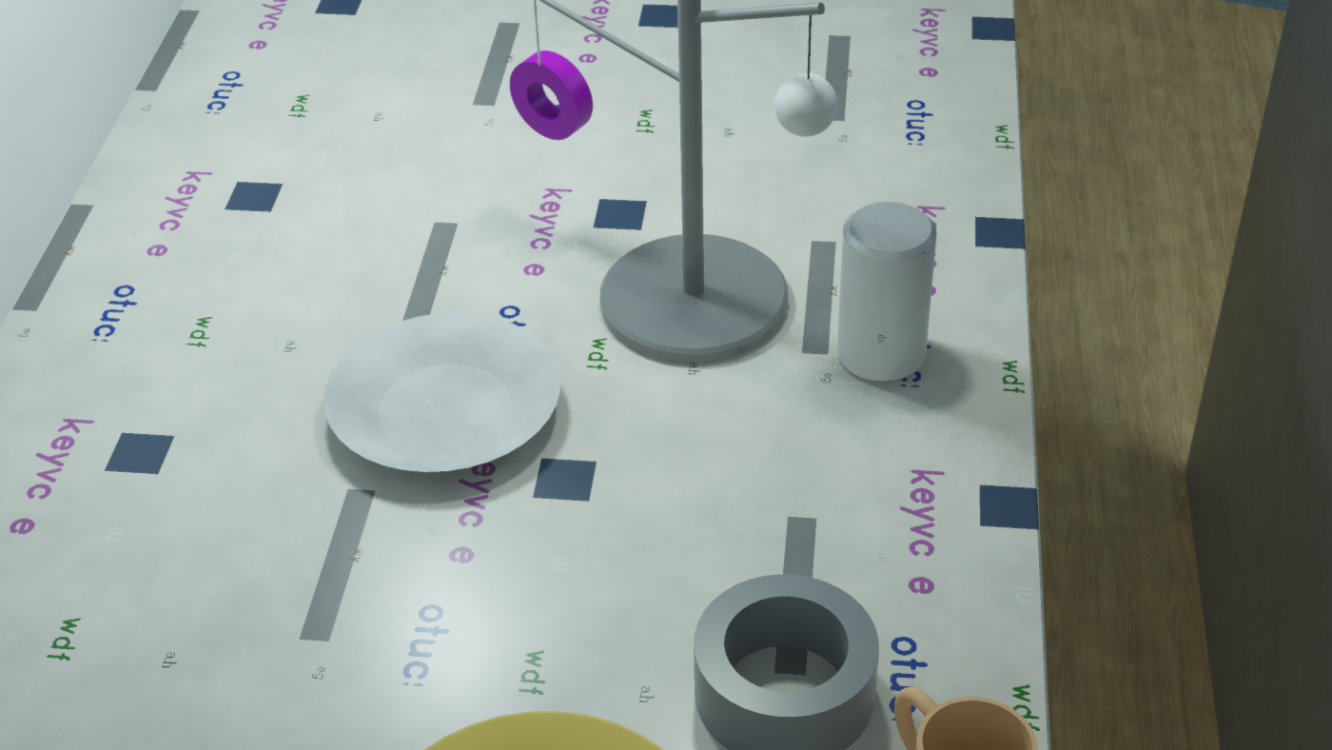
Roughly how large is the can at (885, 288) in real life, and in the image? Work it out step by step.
True size: about 13.3 cm
Edge pixels: (878, 381), (892, 202)
Apparent size = sqrt((892 - 878)^2 + (381 - 202)^2) = 180 px
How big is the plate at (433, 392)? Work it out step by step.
True size: about 17.0 cm
Edge pixels: (324, 409), (559, 374)
Apparent size = sqrt((559 - 324)^2 + (409 - 374)^2) = 238 px
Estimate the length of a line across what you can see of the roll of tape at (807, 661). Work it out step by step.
True size: about 11.1 cm
Edge pixels: (694, 661), (877, 661)
Apparent size = 877 - 694 = 183 px
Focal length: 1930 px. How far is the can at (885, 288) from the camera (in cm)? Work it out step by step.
Distance = focal length * true size / apparent size = 1930 * 13.3 / 180 = 142.6 cm
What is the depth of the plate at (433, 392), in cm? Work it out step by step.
Distance = focal length * true size / apparent size = 1930 * 17.0 / 238 = 137.9 cm
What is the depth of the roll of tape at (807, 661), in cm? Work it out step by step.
Distance = focal length * true size / apparent size = 1930 * 11.1 / 183 = 117.1 cm
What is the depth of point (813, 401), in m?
1.41
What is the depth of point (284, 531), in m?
1.33
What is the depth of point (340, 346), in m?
1.47
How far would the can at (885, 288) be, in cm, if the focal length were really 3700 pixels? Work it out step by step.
Distance = focal length * true size / apparent size = 3700 * 13.3 / 180 = 273.4 cm
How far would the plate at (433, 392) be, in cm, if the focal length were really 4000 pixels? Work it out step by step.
Distance = focal length * true size / apparent size = 4000 * 17.0 / 238 = 285.7 cm
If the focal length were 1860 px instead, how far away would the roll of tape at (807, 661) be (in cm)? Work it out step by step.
Distance = focal length * true size / apparent size = 1860 * 11.1 / 183 = 112.8 cm
